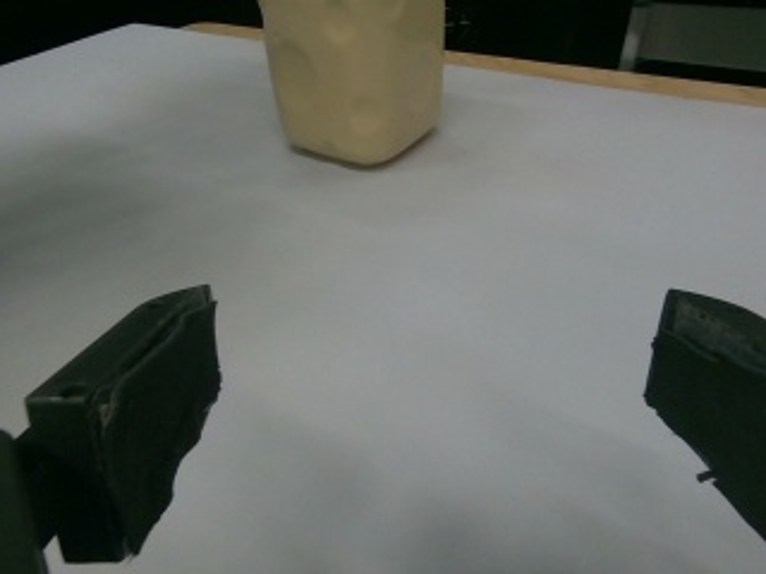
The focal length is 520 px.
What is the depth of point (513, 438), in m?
0.165
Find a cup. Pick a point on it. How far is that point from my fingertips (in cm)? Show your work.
Where the fingertips would meet: pixel (421, 316), depth ≈ 11.2 cm
Cup: pixel (360, 80), depth ≈ 26.5 cm
Forward = object depth - fingertip depth = 26.5 - 11.2 = 15.3 cm
Right of the fingertips ≈ -1.9 cm
Down from the fingertips ≈ -11.2 cm
Distance = √(forward² + right² + down²) = √(15.3² + (-1.9)² + (-11.2)²) = 19.1 cm
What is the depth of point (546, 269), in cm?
22.7
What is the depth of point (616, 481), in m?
0.152
